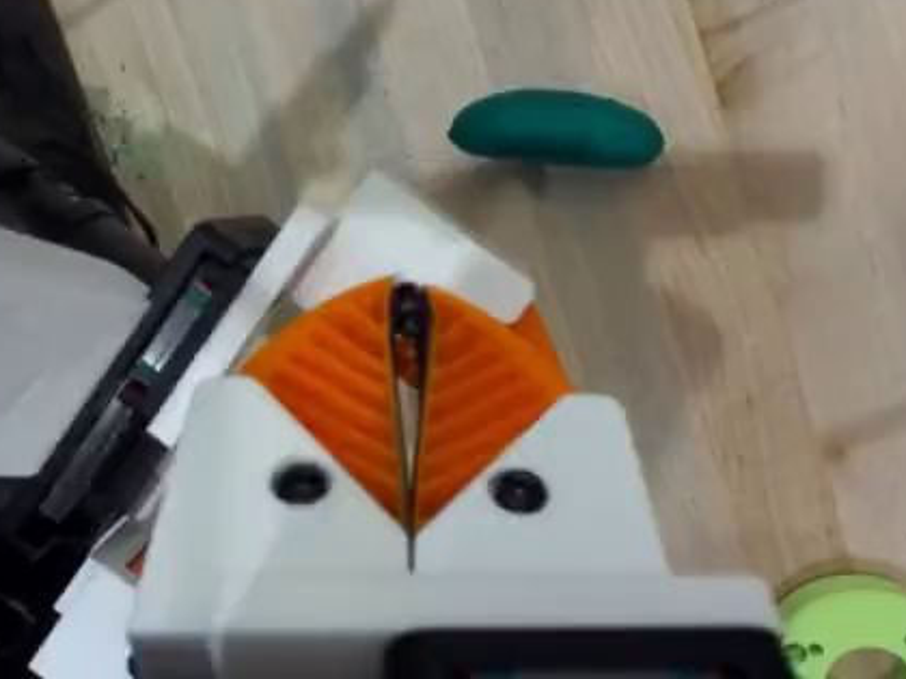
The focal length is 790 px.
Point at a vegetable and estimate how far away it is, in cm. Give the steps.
Position in the image: (559, 130)
Endpoints: (453, 117), (663, 137)
Apparent span = √((663 - 453)² + (137 - 117)²) = 211 px
Physical span ≈ 9.0 cm
Depth = focal length · physical span / apparent span = 790 · 9.0 / 211 = 33.7 cm
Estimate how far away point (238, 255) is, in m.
0.20
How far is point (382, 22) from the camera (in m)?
0.37
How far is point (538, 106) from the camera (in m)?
0.34
